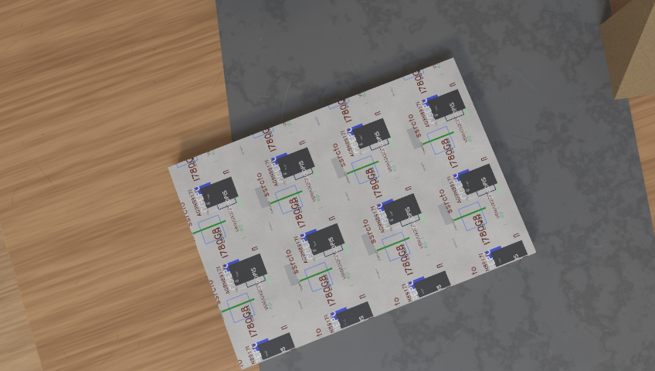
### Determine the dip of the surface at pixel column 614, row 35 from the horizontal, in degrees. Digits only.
90

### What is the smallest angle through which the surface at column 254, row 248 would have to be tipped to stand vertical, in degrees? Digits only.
90

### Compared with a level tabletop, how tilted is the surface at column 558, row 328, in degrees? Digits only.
0

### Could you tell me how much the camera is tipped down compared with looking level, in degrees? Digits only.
84

